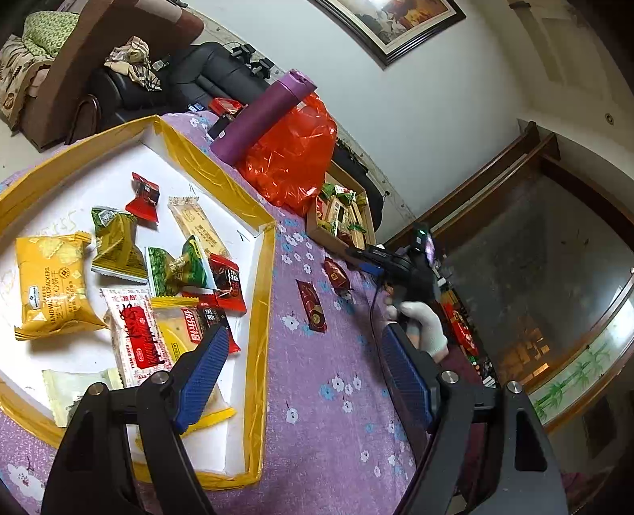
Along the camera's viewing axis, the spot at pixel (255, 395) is 16.0 centimetres out.
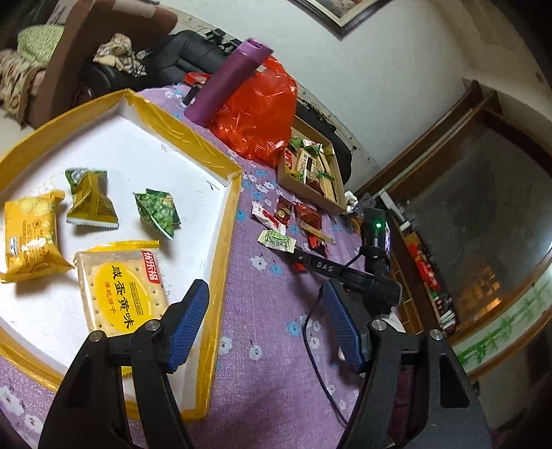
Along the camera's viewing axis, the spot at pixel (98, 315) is 10.1 centimetres out.
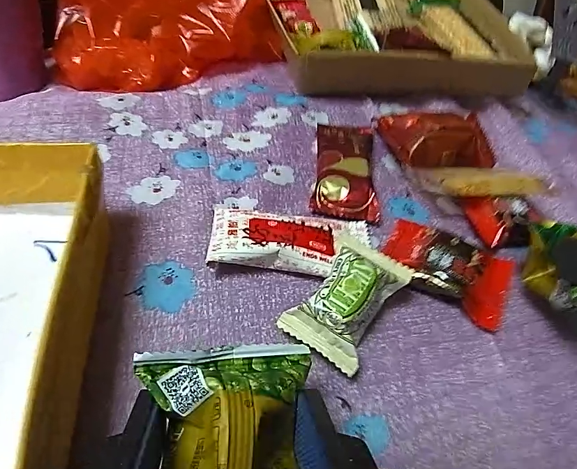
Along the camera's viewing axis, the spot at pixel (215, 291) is 17.6 centimetres out.
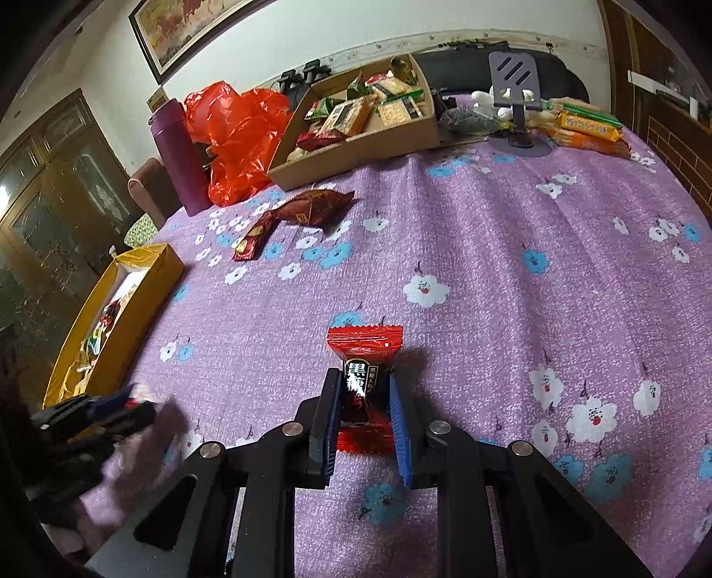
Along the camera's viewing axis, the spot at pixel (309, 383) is 15.2 centimetres out.
